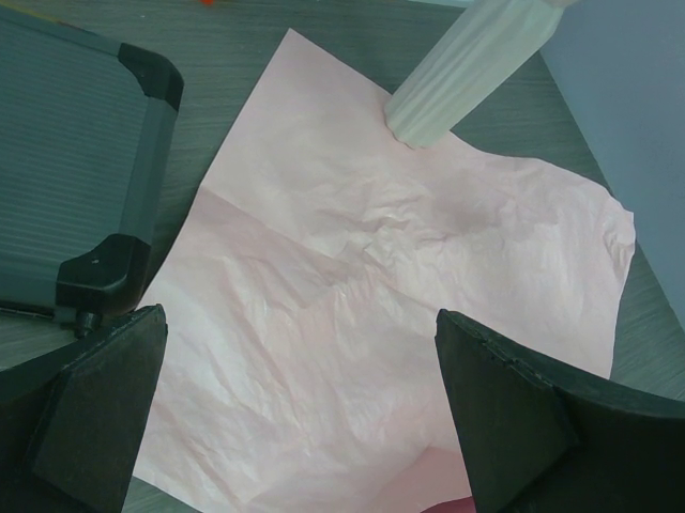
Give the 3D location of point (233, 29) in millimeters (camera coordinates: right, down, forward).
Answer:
(-128, -267, 533)

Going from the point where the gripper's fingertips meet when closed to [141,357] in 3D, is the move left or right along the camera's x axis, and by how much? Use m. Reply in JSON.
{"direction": "left", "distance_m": 0.040}

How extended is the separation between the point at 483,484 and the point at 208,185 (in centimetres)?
38.0

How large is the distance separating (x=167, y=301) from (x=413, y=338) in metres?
0.26

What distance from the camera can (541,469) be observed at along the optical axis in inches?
3.35

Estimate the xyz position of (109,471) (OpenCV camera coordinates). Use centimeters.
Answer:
(-5.4, 5.0, 10.3)

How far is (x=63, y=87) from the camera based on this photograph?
0.30 metres

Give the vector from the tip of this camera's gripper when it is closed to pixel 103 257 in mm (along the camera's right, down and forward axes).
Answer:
(-136, -18, 132)

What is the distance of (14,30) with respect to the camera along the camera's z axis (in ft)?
0.99

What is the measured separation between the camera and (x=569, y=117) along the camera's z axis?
0.81 m

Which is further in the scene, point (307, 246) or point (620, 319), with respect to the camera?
point (620, 319)

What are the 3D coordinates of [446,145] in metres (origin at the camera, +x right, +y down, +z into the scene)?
(0.138, -0.148, 0.630)

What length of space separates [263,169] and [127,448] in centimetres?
39.1

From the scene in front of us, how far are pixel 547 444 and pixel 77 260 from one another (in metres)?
0.28

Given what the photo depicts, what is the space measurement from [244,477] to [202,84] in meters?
0.39

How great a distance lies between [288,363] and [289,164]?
0.720 ft

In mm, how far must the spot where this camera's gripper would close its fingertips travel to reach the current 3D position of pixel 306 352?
270

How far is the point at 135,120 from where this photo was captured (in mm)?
321

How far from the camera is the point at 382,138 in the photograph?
0.58m

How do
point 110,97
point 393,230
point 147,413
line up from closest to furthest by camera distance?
point 147,413 → point 110,97 → point 393,230

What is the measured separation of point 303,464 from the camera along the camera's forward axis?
0.36 meters

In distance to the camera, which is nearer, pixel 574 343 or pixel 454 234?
pixel 454 234

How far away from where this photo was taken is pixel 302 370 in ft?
1.32

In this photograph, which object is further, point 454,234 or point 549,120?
point 549,120

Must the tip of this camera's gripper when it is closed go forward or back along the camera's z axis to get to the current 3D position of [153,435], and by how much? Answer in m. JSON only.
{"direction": "forward", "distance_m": 0.131}

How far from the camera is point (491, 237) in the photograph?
0.57 metres

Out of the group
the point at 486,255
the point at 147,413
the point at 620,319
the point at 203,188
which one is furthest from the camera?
the point at 620,319
